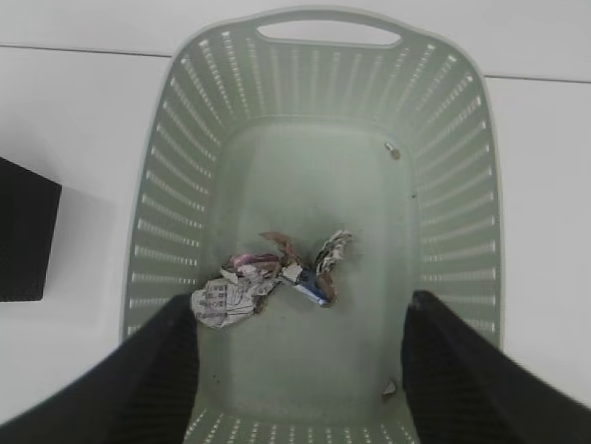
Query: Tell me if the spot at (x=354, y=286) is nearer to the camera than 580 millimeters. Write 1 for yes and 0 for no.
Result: 1
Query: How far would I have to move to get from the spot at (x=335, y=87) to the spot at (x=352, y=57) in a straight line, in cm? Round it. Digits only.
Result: 3
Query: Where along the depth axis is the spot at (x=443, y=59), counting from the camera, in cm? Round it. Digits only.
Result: 23
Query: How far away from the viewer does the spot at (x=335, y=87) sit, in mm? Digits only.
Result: 272
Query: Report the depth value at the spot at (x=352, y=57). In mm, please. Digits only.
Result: 245
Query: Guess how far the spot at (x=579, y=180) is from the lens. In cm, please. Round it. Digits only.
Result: 31
